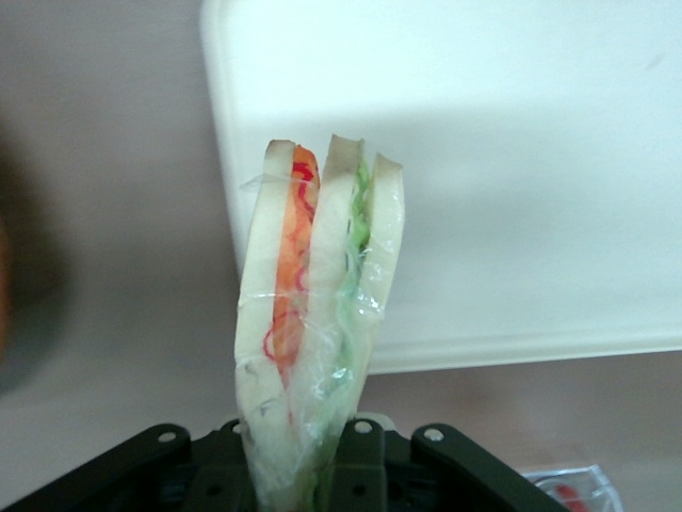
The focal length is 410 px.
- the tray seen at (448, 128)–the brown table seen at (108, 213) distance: 22 centimeters
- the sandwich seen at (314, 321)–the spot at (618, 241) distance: 28 centimeters
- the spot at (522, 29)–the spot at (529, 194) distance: 10 centimeters
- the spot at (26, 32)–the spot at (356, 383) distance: 25 centimeters
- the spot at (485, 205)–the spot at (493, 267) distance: 5 centimeters
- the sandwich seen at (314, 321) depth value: 12 centimeters
